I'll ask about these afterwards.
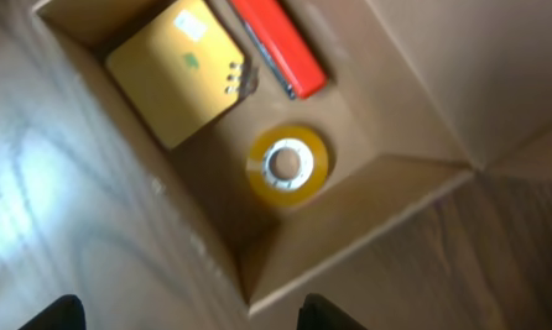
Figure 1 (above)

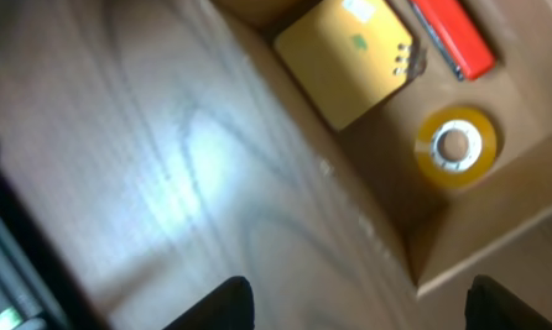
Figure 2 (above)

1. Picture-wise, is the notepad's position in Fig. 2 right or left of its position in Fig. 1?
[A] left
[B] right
B
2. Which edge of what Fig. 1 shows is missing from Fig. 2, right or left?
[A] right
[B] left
A
